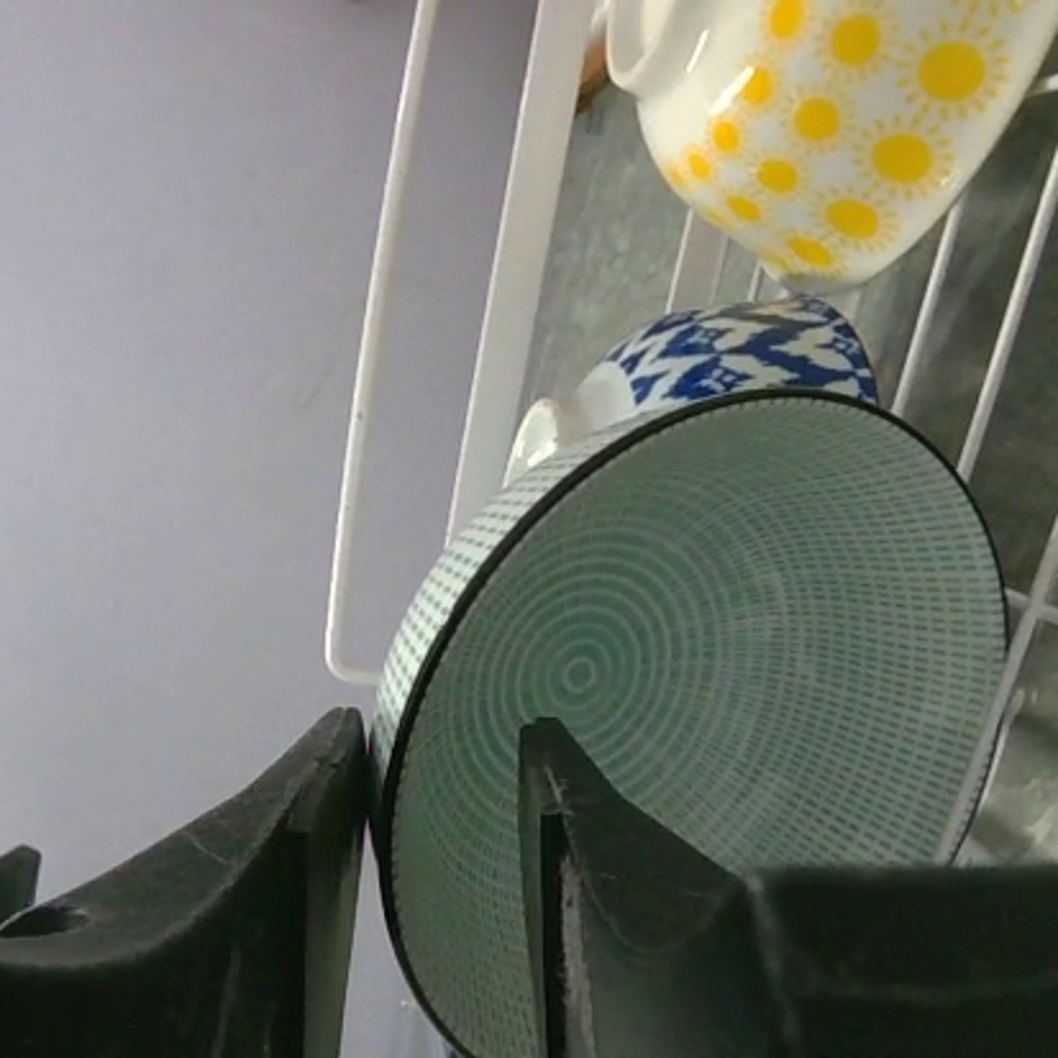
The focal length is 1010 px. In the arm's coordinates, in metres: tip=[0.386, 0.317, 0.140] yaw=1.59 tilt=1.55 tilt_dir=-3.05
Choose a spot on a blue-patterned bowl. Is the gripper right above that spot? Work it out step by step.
Blue-patterned bowl: pixel (680, 359)
Spot straight below the gripper: (464, 721)
Gap right in the image ≈ 0.000 m
Gap up in the image ≈ 0.093 m
Image right, in the arm's axes = (cos(yaw), sin(yaw)) = (cos(1.59), sin(1.59)) = (-0.019, 1.000)
Image up, in the arm's axes = (-sin(yaw), cos(yaw)) = (-1.000, -0.019)
Move = gap right × image right + gap up × image up = 0.000 × (-0.019, 1.000) + 0.093 × (-1.000, -0.019) = (-0.093, -0.002) m
Target = tip + move = (0.386, 0.317) + (-0.093, -0.002) = (0.293, 0.315) m
Distance to move = √((-0.093)² + (-0.002)²) = 0.093 m
Lined up (within 0.02 m)? 0.093 ≥ 0.02, so no
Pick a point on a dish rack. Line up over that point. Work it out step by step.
Dish rack: pixel (708, 254)
Spot straight below the gripper: (464, 721)
Gap right in the image ≈ -0.028 m, ignoring height (the point only appears right of the landing spot because of the viewpoint)
Gap up in the image ≈ 0.177 m
Image right, in the arm's axes = (cos(yaw), sin(yaw)) = (cos(1.59), sin(1.59)) = (-0.019, 1.000)
Image up, in the arm's axes = (-sin(yaw), cos(yaw)) = (-1.000, -0.019)
Move = gap right × image right + gap up × image up = -0.028 × (-0.019, 1.000) + 0.177 × (-1.000, -0.019) = (-0.176, -0.031) m
Target = tip + move = (0.386, 0.317) + (-0.176, -0.031) = (0.210, 0.286) m
Distance to move = √((-0.176)² + (-0.031)²) = 0.179 m
Lined up before moving (within 0.02 m)? 0.179 ≥ 0.02, so no
